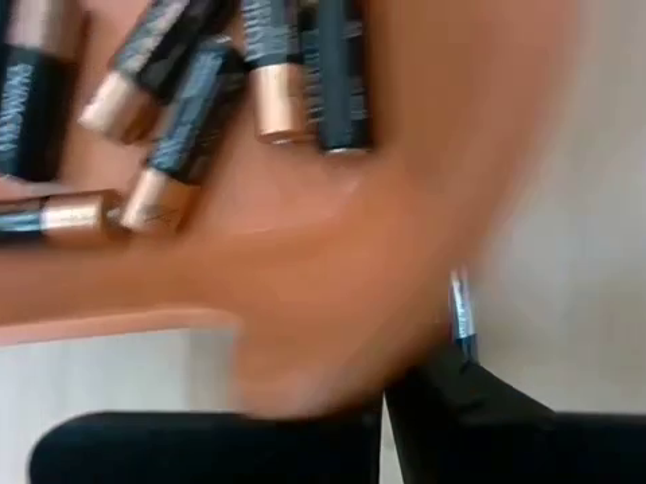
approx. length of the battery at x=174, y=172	5.4 cm
